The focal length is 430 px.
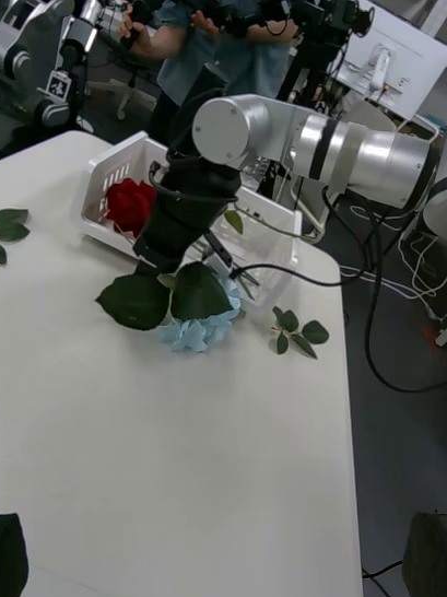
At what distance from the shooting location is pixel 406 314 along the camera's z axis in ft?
9.209

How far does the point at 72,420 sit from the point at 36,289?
0.213 m

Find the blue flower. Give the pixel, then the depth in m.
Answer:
[200,327], 0.600 m

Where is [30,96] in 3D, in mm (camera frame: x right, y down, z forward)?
(-923, -963, 2051)

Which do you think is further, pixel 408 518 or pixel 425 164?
pixel 408 518

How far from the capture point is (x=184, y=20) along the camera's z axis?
4.082ft

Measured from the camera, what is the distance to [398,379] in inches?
86.24

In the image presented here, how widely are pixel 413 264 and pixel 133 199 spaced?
3239mm

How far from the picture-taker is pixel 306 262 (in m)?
1.007

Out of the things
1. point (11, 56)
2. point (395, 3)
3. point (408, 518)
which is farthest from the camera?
point (395, 3)

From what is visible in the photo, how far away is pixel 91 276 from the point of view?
2.138ft

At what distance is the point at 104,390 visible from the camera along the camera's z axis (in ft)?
1.647

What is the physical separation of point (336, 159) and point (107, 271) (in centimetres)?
38.4

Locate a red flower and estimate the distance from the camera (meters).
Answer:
(130, 205), 0.704 meters

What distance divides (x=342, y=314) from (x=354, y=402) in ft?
3.851

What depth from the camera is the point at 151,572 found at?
37.3 cm

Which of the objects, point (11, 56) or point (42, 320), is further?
point (11, 56)

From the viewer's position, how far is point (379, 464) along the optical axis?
1.693m

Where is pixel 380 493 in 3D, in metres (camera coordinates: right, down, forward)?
(0.590, 0.733, 1.579)
